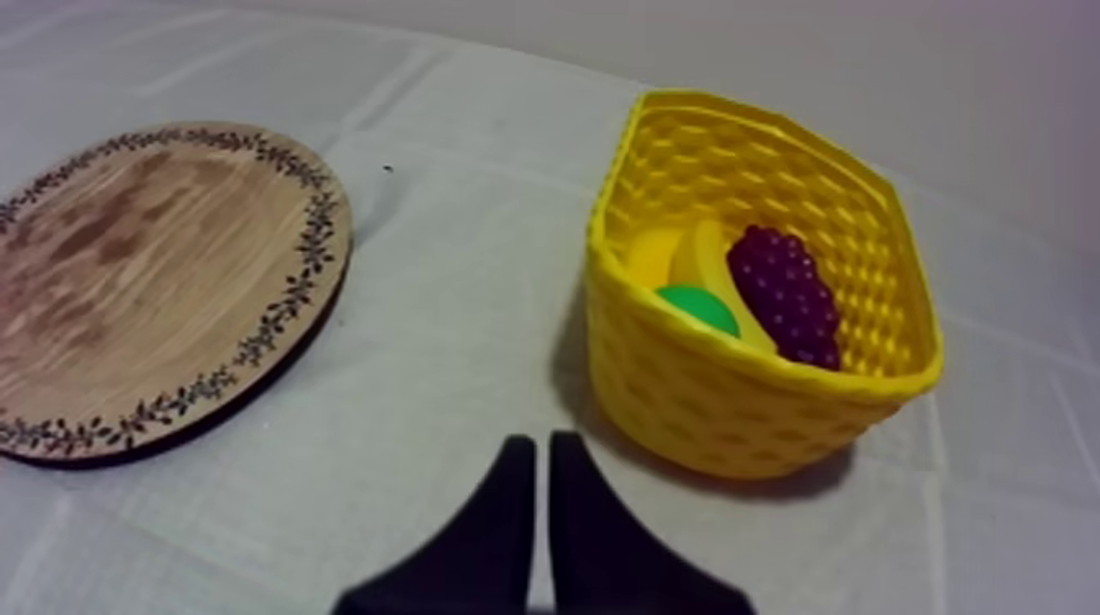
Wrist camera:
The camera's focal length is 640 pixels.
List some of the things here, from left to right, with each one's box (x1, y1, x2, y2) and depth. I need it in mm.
- round wooden board: [0, 123, 350, 463], 331 mm
- yellow basket: [584, 92, 943, 478], 262 mm
- green toy fruit: [656, 285, 740, 337], 322 mm
- purple grape bunch: [727, 226, 841, 371], 372 mm

